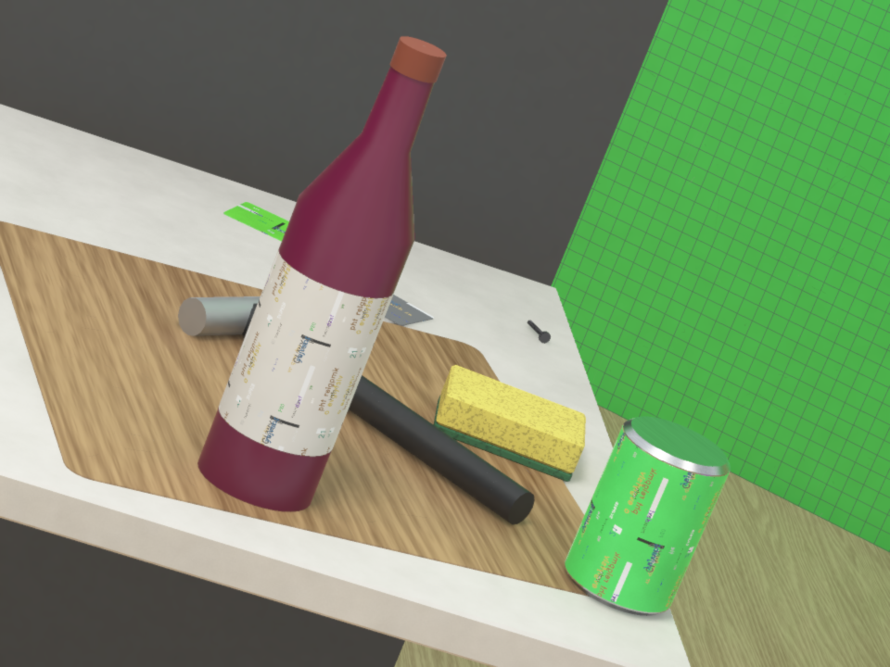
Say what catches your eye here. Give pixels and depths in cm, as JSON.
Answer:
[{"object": "bottle", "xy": [323, 303], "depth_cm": 190.7}, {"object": "can", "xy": [646, 516], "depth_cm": 198.8}]

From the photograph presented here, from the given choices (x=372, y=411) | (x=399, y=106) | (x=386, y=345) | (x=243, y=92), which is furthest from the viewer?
(x=243, y=92)

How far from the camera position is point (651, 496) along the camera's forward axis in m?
1.984

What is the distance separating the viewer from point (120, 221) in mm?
2359

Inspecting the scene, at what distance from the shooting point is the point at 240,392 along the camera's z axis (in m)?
1.941

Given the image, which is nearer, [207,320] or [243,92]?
[207,320]

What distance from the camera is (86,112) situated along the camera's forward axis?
102.17 inches

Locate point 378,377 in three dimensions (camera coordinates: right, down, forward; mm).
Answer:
(-47, 31, 2251)

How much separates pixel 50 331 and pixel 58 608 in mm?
704

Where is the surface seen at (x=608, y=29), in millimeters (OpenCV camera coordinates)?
(136, -252, 2610)

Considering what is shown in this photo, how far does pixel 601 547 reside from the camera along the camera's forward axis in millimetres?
2004

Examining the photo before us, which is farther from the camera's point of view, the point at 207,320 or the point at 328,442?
the point at 207,320

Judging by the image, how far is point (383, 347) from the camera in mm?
2314

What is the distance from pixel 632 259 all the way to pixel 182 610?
5.861 ft

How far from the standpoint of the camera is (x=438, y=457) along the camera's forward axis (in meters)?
2.104

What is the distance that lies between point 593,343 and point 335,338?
8.488 ft

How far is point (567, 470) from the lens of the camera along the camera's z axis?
7.190 feet

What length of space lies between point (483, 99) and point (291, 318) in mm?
742
